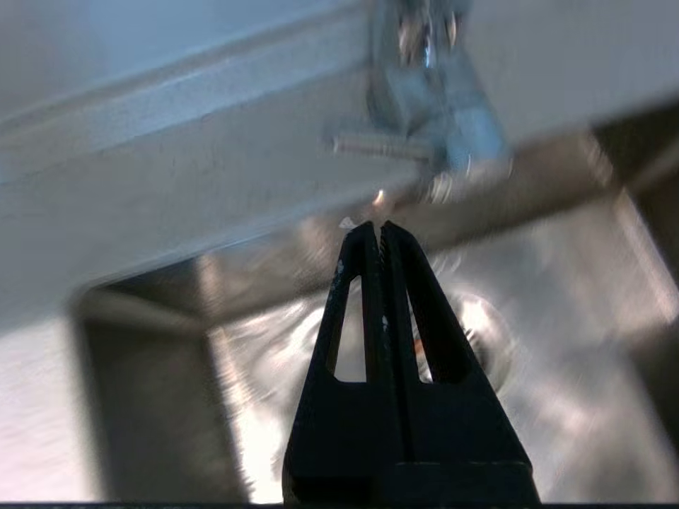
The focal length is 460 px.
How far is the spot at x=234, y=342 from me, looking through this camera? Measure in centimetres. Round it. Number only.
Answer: 50
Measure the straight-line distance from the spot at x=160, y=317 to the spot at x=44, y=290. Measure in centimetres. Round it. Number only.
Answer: 12
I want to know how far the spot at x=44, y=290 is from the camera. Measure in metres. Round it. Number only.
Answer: 0.28
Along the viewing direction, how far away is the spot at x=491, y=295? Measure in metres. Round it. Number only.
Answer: 0.49
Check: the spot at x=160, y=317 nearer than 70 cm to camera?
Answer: Yep
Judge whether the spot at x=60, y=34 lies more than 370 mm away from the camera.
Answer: Nope
